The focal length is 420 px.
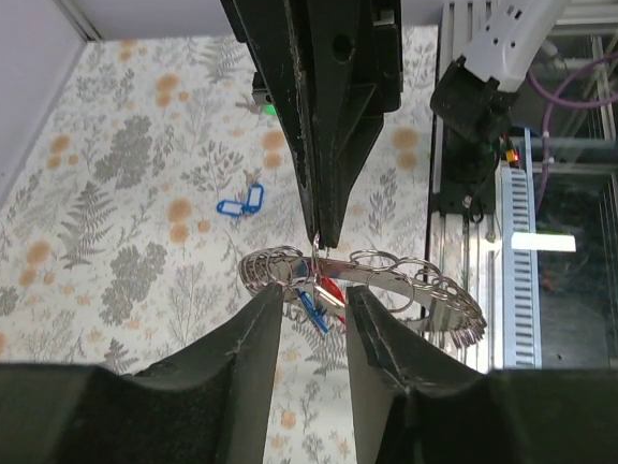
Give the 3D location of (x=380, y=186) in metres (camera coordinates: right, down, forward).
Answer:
(0.101, -0.064, 0.590)

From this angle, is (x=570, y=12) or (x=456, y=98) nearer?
(x=456, y=98)

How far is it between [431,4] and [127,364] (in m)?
0.757

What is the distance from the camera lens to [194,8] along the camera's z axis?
0.814m

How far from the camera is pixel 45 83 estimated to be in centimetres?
82.9

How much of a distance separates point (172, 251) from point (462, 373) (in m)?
0.586

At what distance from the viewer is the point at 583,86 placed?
610mm

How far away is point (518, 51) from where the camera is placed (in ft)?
1.374

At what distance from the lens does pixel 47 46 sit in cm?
83.1

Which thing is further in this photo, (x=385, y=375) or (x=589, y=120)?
(x=589, y=120)

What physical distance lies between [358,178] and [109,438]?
579 millimetres

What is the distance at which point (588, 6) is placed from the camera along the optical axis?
65.8 centimetres

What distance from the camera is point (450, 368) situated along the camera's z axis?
0.242 feet

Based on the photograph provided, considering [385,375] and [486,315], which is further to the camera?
[486,315]

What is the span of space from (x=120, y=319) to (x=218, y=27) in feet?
1.967

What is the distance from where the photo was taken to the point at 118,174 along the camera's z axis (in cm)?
70.1

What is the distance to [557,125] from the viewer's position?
57.7 centimetres

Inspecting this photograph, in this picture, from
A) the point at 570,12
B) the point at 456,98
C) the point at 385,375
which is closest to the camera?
the point at 385,375

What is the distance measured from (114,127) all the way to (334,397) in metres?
0.601

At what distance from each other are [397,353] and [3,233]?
2.637ft

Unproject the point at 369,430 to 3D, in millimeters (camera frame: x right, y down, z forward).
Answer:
(14, 45, 92)

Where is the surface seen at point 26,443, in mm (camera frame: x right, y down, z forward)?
(-20, 15, 30)

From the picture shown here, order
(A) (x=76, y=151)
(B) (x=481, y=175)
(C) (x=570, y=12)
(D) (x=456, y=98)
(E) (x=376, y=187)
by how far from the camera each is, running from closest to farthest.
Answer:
(D) (x=456, y=98) → (B) (x=481, y=175) → (E) (x=376, y=187) → (C) (x=570, y=12) → (A) (x=76, y=151)
